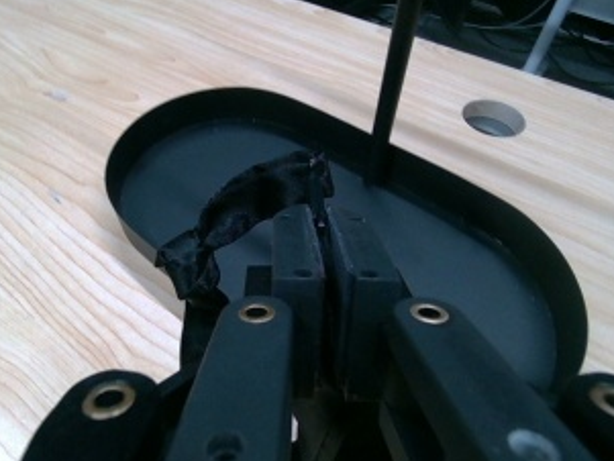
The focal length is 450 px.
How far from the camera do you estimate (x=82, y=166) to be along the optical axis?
316 millimetres

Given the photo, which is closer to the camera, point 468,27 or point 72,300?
point 72,300

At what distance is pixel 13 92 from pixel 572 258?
45.0 cm

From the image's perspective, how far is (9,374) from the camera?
0.218 meters

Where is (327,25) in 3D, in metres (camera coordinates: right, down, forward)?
(0.021, -0.214, 0.462)

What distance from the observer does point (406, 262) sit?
0.886ft

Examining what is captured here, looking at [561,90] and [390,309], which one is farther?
[561,90]

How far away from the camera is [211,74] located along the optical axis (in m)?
0.397

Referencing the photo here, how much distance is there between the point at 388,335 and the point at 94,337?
0.681ft

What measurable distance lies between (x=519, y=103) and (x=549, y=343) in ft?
0.746

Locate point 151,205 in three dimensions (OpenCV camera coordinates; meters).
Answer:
(-0.104, -0.017, 0.291)

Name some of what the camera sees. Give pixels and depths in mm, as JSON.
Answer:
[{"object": "tray", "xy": [502, 223], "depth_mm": 270}, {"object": "post", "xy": [394, 66], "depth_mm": 237}]

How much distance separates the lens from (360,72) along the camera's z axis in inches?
15.98

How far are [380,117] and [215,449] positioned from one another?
0.794 feet

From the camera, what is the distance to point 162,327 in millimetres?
238

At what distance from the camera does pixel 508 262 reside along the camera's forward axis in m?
0.273

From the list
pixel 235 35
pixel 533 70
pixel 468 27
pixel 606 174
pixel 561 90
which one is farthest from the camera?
pixel 468 27

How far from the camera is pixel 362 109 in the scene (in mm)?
371
